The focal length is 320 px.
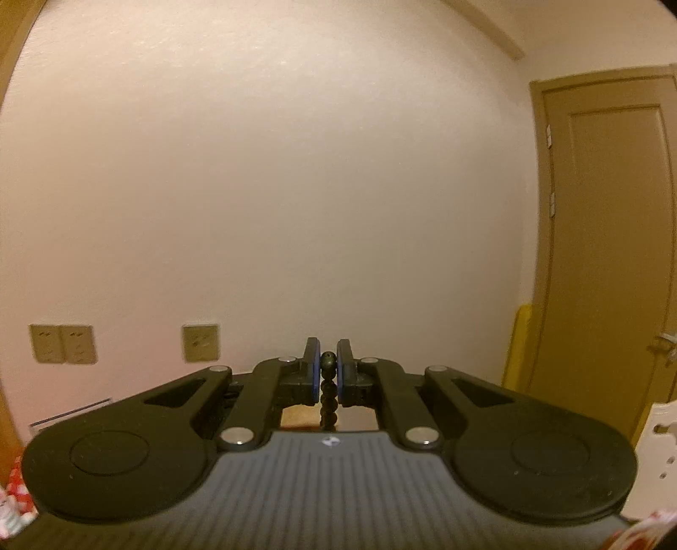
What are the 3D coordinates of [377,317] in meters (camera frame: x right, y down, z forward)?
(0.133, 0.138, 0.880)

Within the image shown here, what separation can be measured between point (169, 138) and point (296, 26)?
469 mm

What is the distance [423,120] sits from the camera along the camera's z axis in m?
0.90

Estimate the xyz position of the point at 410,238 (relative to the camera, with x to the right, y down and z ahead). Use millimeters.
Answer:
(239, -88, 913)

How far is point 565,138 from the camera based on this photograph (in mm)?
1084

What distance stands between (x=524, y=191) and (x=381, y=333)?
39.98 inches

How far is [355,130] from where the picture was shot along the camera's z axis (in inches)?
30.94

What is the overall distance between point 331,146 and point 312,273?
32.2 cm

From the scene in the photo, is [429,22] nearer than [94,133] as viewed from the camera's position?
No

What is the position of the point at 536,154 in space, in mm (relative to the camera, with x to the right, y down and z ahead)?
(1042, -574, 1267)

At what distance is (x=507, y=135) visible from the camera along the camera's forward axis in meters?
1.17

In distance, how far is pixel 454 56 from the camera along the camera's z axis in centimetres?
97.1

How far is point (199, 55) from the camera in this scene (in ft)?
1.85

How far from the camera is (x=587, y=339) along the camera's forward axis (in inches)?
40.21

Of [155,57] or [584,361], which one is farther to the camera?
[584,361]

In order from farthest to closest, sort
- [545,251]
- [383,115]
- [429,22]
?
[545,251] > [429,22] > [383,115]

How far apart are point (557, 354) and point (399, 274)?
96.3 centimetres

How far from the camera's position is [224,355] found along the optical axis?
0.67 m

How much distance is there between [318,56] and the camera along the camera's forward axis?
71.1cm

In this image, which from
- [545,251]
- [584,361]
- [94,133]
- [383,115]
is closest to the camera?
[94,133]

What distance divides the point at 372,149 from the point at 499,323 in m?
0.95

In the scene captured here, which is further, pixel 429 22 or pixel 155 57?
pixel 429 22

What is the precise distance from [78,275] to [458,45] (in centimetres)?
148.8
